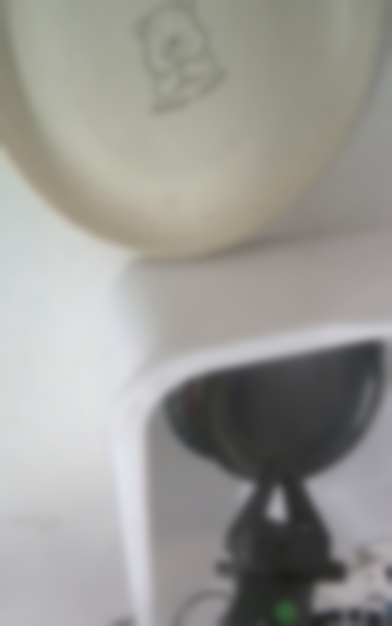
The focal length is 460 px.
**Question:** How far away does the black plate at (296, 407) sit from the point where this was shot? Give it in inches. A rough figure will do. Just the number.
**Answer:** 15

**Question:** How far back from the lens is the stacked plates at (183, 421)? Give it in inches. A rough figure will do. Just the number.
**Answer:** 14

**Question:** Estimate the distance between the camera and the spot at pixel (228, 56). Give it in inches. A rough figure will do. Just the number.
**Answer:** 12

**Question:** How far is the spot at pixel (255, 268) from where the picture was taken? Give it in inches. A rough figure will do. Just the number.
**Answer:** 12

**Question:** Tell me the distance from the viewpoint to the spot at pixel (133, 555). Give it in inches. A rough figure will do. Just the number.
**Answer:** 10

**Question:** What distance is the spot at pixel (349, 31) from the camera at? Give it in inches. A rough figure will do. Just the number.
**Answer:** 12

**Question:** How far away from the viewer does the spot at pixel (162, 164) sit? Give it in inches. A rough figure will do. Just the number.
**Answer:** 12

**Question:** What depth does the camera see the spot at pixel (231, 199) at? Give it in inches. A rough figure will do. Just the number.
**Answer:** 13

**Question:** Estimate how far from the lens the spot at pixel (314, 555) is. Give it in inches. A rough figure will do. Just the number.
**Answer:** 12

